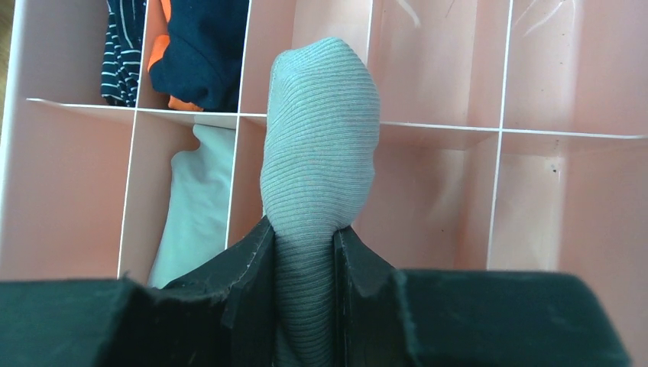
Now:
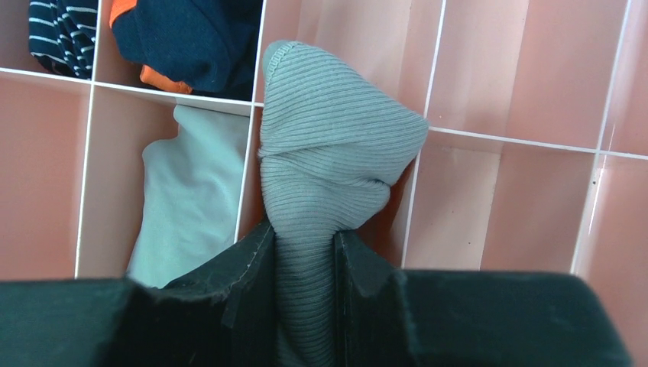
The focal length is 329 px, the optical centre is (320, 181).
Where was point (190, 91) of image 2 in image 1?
[200, 111]
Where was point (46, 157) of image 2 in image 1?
[108, 169]
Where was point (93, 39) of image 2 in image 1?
[138, 81]
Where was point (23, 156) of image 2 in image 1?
[93, 168]
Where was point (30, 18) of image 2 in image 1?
[102, 72]
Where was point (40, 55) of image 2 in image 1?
[107, 95]
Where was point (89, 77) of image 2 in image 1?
[134, 106]
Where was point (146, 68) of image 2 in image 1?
[171, 97]
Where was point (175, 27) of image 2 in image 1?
[185, 66]
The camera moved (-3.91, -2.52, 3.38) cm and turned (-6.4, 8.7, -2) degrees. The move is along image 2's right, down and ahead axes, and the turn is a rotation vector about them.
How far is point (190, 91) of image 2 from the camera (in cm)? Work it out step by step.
In image 1: (200, 111)
Lens distortion: small
With the camera's turn undone = (200, 111) rotated by (6.4, -8.7, 2) degrees = (138, 59)
Shift in x = 138 - 190 = -52 px
Pixels from centre = 138 - 320 = -182 px
Depth = (focal length · move right - pixels from centre · move ahead) / shift = (329 · (-3.91) - (-182) · 3.38) / (-52) = (-1286.39 - (-615.16)) / (-52) = -671.23 / (-52) = 12.9 cm
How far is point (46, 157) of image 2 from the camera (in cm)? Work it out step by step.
In image 1: (108, 169)
Lens distortion: small
With the camera's turn undone = (108, 169) rotated by (6.4, -8.7, 2) degrees = (27, 119)
Shift in y = 119 - 157 = -38 px
Pixels from centre = 119 - 181 = -62 px
Depth = (focal length · move down - pixels from centre · move ahead) / shift = (329 · (-2.52) - (-62) · 3.38) / (-38) = (-829.08 - (-209.56)) / (-38) = -619.52 / (-38) = 16.3 cm
